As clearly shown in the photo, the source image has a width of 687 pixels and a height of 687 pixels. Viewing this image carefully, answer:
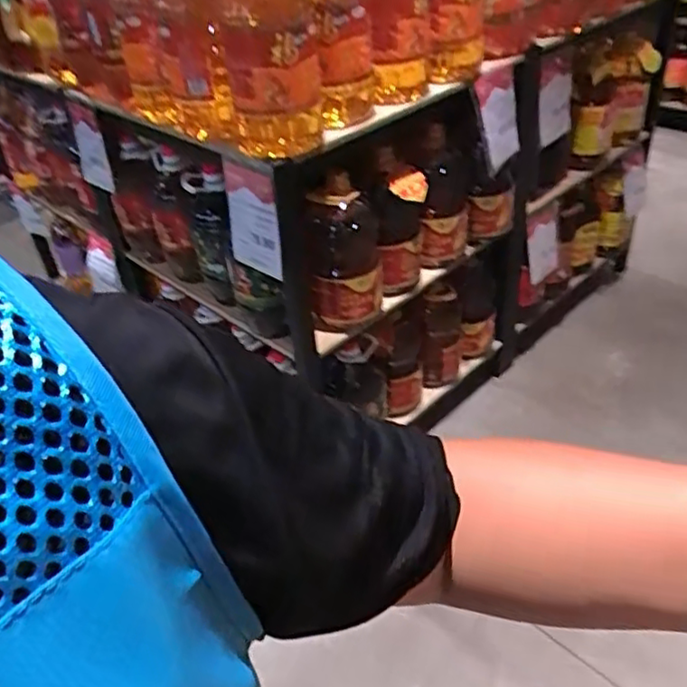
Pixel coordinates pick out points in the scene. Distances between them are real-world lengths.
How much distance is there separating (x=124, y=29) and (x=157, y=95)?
0.13 m

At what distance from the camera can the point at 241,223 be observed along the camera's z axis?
129.1cm

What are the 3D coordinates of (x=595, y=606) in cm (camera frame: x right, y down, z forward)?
(11.7, 12.2, 30.4)

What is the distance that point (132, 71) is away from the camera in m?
1.30

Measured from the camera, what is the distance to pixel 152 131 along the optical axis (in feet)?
5.01

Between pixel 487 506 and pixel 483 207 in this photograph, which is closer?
pixel 487 506

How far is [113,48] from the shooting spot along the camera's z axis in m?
1.36

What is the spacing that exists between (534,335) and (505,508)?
7.242ft

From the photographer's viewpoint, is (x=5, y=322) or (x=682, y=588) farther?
(x=682, y=588)

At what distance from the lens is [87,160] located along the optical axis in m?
1.74

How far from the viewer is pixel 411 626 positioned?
1.43 metres

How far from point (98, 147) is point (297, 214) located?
2.160ft

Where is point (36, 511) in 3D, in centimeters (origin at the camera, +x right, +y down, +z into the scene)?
(-8.3, 4.6, 17.8)

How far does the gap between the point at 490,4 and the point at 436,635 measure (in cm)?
140.0

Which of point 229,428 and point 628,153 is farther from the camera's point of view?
point 628,153

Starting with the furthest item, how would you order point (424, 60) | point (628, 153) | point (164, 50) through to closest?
point (628, 153), point (424, 60), point (164, 50)

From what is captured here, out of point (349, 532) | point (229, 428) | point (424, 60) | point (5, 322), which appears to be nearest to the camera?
point (5, 322)

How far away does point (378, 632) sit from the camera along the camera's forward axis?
4.680 feet

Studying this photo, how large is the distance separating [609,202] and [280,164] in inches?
67.21

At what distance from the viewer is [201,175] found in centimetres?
143.2

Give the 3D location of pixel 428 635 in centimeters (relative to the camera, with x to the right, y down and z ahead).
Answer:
(18.5, 63.2, 142.0)

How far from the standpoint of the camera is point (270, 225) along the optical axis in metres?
1.21
